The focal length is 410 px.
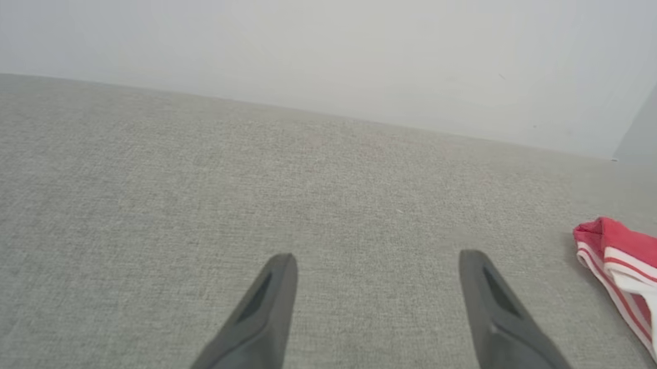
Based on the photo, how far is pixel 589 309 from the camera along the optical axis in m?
0.22

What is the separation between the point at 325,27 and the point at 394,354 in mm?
475

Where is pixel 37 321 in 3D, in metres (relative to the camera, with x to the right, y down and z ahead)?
(-0.125, 0.059, 0.188)

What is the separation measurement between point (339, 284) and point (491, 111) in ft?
1.66

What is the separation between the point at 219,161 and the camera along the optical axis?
0.30 metres

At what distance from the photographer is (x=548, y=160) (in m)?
0.38

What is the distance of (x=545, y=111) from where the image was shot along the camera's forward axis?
0.62 m

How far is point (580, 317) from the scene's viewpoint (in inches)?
8.36

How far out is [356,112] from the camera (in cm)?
62.2

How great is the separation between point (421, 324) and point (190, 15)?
50.9 cm

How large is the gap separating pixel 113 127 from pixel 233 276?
0.609 feet

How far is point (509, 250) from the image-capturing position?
25.0 cm

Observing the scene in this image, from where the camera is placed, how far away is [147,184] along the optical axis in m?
0.27

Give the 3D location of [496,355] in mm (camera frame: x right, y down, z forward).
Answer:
(32, 33, 73)

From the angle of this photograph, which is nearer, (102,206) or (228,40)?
(102,206)

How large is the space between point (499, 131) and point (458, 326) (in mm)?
515

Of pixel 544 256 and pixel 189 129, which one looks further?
pixel 189 129

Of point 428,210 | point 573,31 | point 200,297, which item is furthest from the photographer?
point 573,31

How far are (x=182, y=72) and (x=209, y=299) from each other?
467 mm

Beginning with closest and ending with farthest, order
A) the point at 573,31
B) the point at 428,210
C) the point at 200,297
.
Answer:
the point at 200,297 → the point at 428,210 → the point at 573,31

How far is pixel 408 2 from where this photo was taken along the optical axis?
538 mm

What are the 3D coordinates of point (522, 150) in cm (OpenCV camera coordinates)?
(19.4, -3.5, 38.8)
